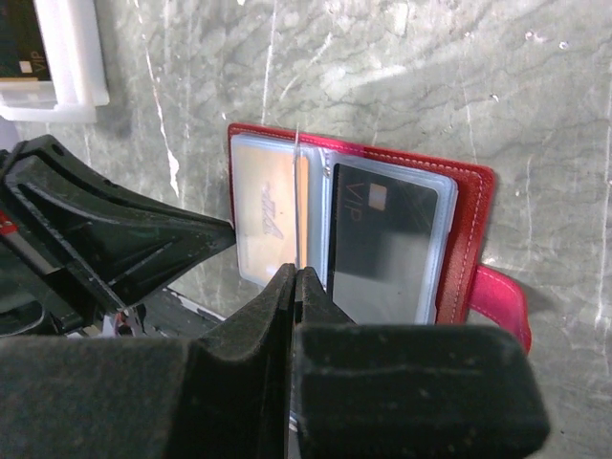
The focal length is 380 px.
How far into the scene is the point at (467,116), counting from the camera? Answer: 14.3 cm.
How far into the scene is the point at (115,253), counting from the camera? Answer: 21.9 cm.
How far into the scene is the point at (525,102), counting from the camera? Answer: 12.9 cm.
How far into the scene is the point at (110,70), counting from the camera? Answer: 33.1 cm.
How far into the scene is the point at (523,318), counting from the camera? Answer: 14.9 cm.
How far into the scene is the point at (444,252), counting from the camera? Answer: 16.2 cm.
